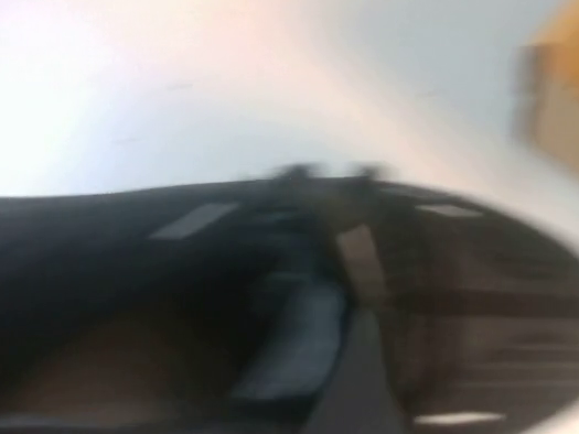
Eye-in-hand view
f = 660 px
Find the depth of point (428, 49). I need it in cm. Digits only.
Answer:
41.5
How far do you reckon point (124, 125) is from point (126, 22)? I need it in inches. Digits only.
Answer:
3.2
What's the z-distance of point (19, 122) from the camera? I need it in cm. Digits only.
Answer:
51.5
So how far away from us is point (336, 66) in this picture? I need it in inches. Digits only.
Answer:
17.1
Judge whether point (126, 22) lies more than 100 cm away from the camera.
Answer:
No
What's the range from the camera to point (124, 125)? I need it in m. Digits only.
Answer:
0.483
